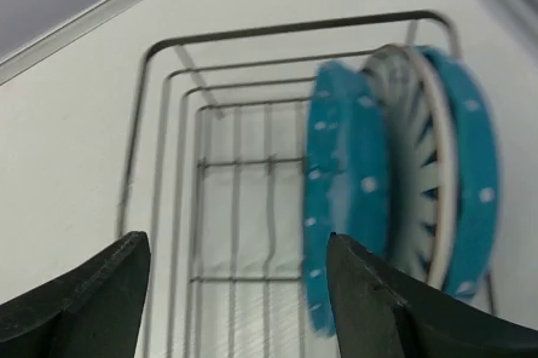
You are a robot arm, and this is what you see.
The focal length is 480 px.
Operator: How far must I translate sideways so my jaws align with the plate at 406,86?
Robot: right by 10.8 cm
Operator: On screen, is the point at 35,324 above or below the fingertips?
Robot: below
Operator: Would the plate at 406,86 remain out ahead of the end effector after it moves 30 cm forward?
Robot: no
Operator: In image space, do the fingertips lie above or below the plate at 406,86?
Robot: below
